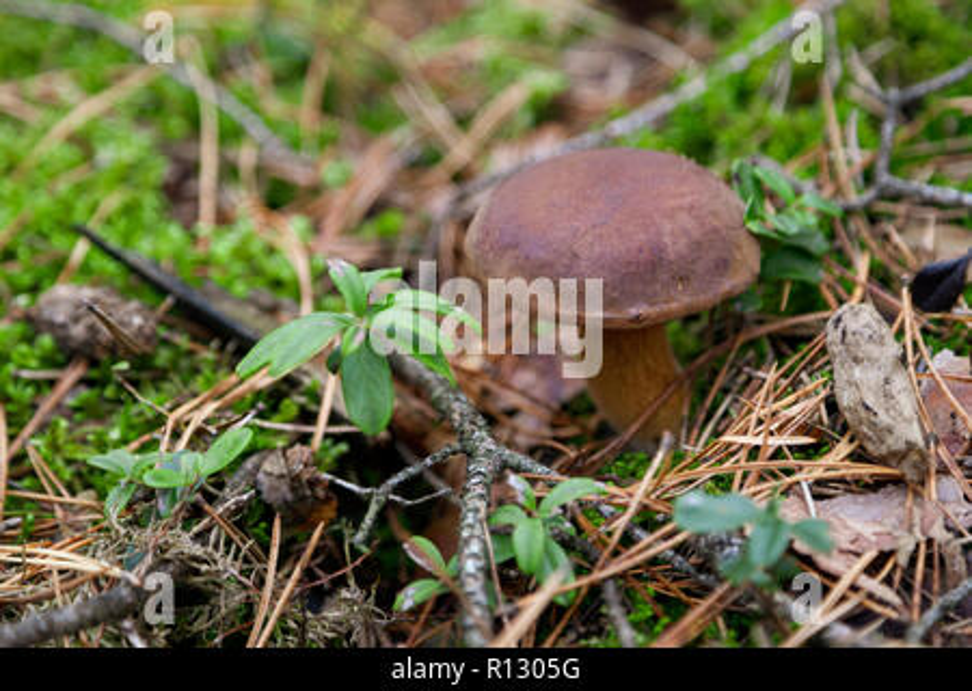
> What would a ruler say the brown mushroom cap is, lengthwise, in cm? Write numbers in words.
seven centimetres
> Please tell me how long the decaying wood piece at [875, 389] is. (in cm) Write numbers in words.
four centimetres
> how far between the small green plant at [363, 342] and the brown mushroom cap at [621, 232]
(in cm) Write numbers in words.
seven centimetres
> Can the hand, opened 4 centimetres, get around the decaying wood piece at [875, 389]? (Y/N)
Y
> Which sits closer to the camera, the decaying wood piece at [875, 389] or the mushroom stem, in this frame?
the decaying wood piece
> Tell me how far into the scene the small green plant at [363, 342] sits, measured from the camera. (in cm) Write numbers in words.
twenty-two centimetres
